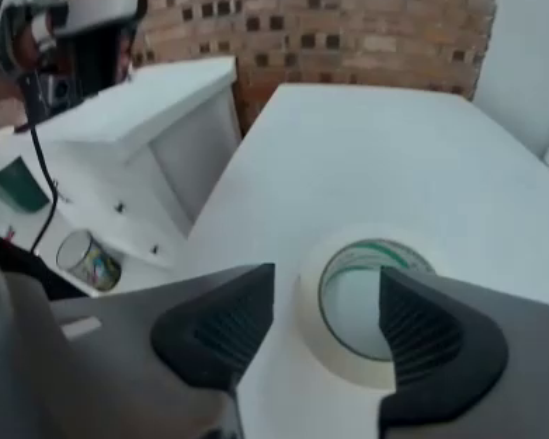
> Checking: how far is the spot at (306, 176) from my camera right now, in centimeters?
29.9 centimeters
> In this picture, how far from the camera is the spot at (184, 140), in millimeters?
535 millimeters
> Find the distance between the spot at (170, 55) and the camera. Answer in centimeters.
63.2 centimeters
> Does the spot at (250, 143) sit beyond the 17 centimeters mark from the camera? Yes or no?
yes
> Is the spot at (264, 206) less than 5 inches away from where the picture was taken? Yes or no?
no
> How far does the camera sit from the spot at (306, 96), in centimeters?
48.8 centimeters
